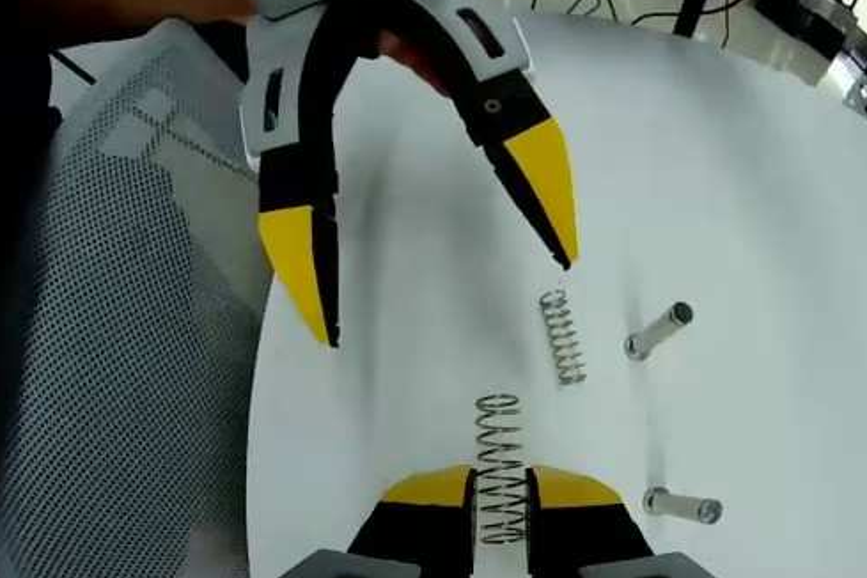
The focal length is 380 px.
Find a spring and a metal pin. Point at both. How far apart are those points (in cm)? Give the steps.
Spring: pixel (554, 304), depth ≈ 21.0 cm
Metal pin: pixel (640, 343), depth ≈ 19.0 cm
Difference in the image plane ≈ 5.0 cm
Depth difference = 21.0 - 19.0 = 2.0 cm
Total distance = √(difference in the image plane² + depth difference²) = √(5.0² + 2.0²) = 5.4 cm
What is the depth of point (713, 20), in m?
1.800
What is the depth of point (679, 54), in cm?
35.2
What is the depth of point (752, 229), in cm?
24.5
